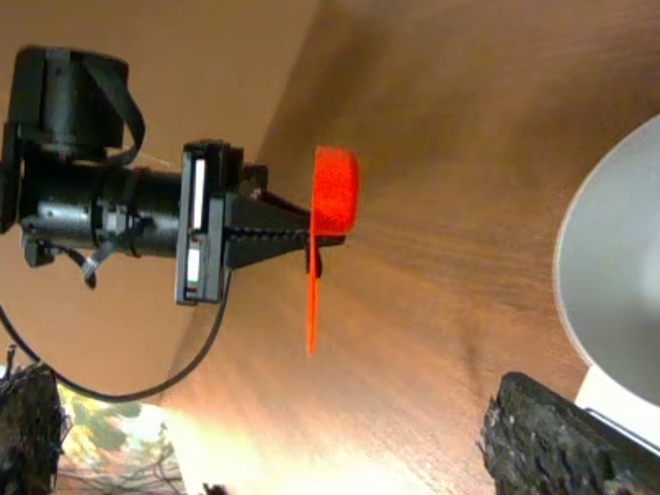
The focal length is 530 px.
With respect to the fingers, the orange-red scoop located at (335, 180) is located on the right.
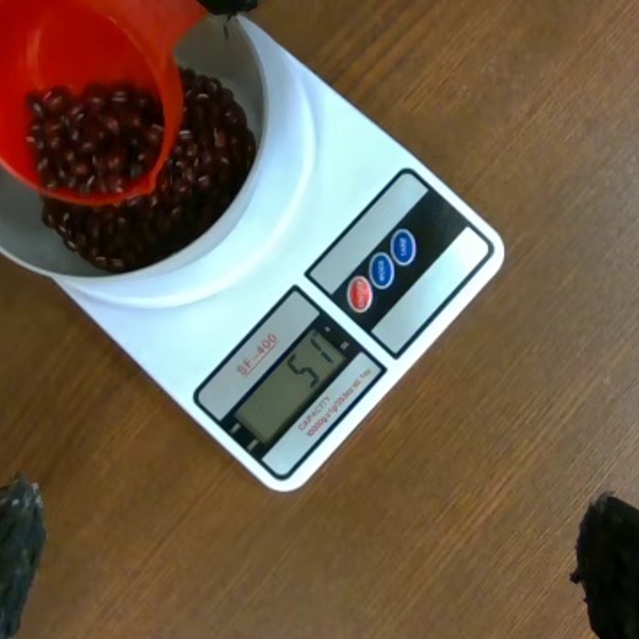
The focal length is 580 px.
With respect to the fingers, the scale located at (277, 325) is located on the left.
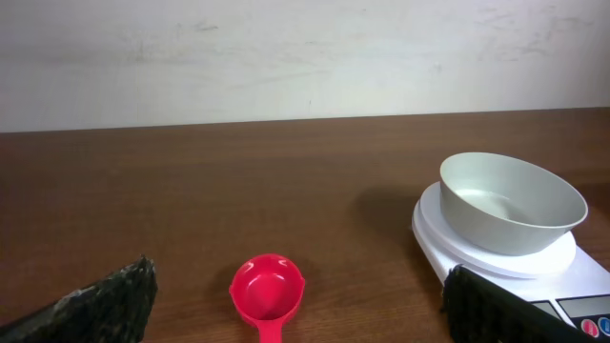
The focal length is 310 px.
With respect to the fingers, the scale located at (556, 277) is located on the right.
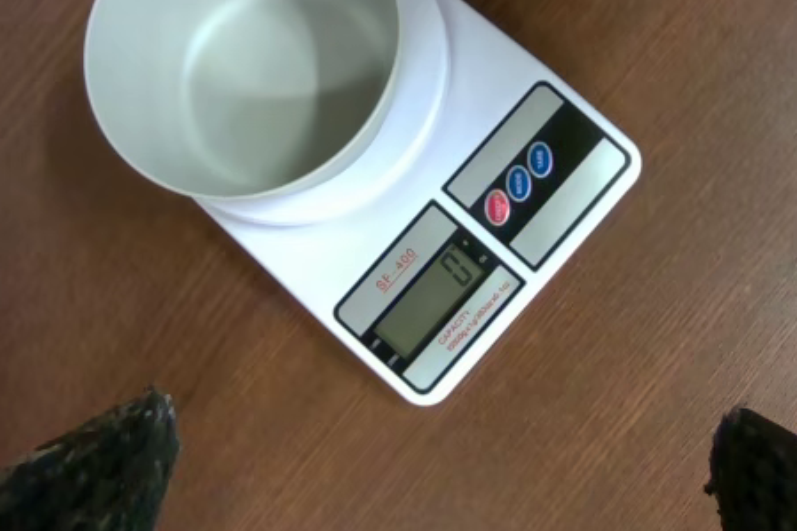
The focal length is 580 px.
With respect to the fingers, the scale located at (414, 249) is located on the left.
